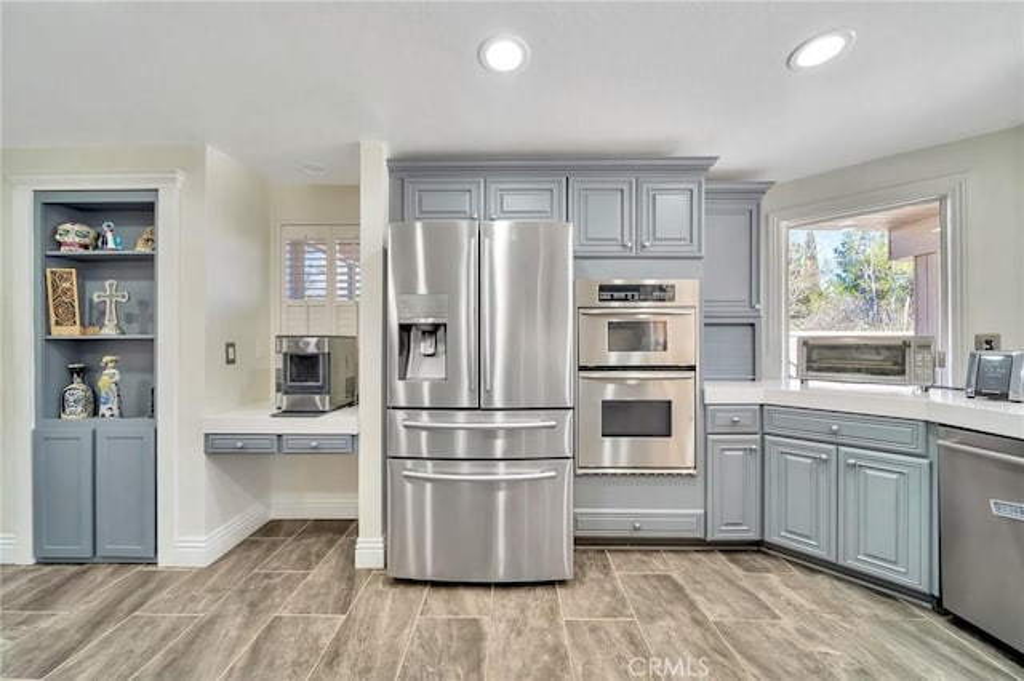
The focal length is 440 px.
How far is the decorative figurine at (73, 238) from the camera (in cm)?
264.5
